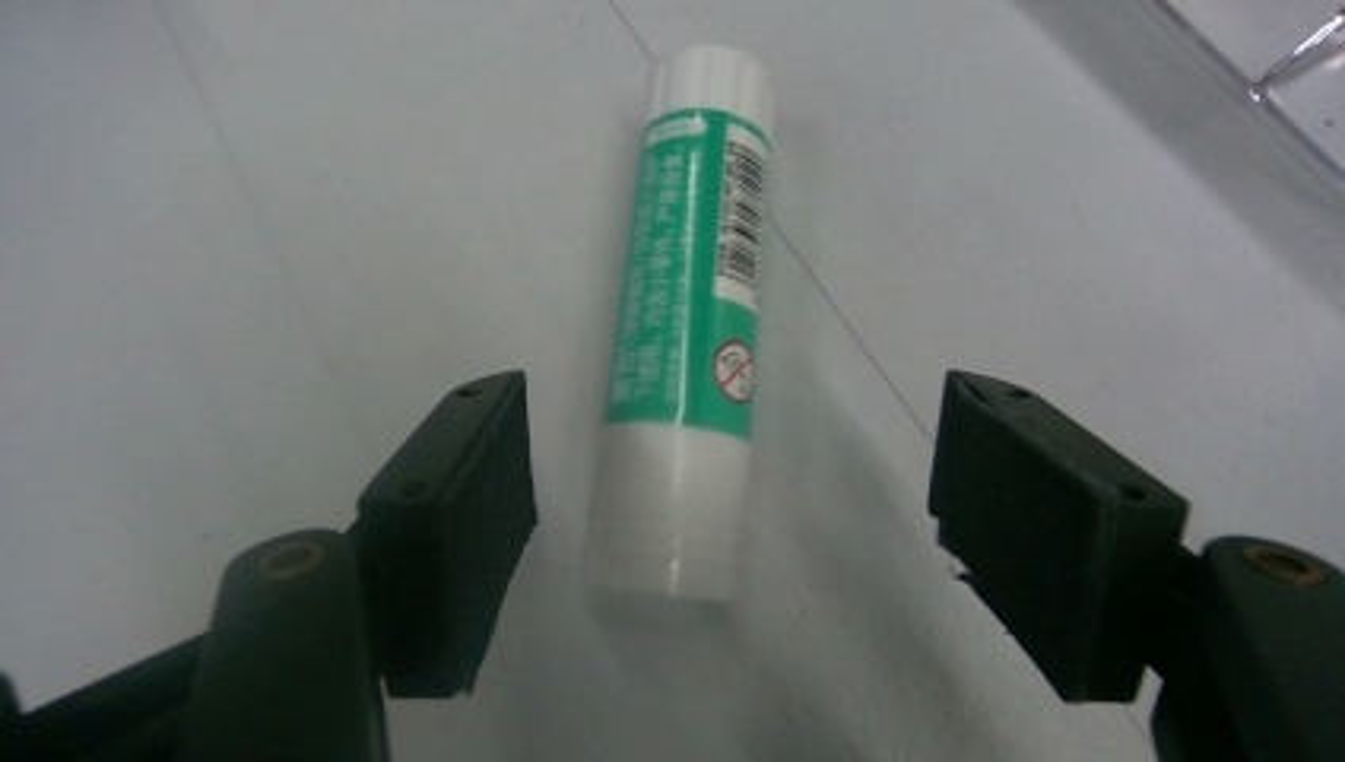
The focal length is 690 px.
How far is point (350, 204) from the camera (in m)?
0.146
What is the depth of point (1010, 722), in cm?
11.3
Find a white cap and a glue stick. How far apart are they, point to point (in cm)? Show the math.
White cap: at (712, 77), depth ≈ 12.1 cm
Glue stick: at (670, 487), depth ≈ 10.1 cm
Offset in the image plane ≈ 6.9 cm
Depth offset = 12.1 - 10.1 = 2.0 cm
Total distance = √(offset in the image plane² + depth offset²) = √(6.9² + 2.0²) = 7.2 cm
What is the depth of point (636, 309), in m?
0.112
